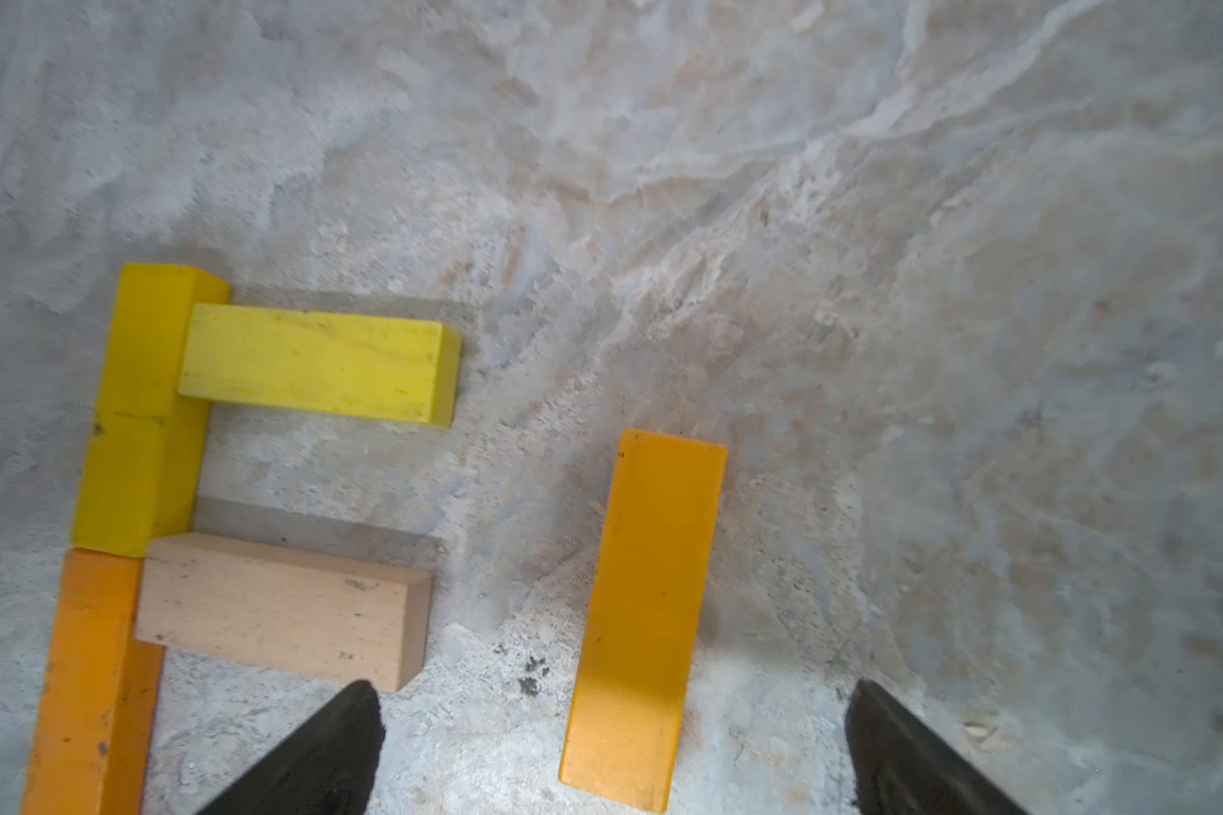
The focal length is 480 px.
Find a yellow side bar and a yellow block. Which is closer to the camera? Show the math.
Yellow side bar: at (139, 485), depth ~ 15.7 cm
Yellow block: at (619, 756), depth ~ 12.5 cm
Comparison: 12.5 < 15.7
Closer: yellow block
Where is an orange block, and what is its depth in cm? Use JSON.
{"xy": [92, 735], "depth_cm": 15.3}
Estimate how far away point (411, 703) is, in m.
0.151
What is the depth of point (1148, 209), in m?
0.132
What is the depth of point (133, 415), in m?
0.159
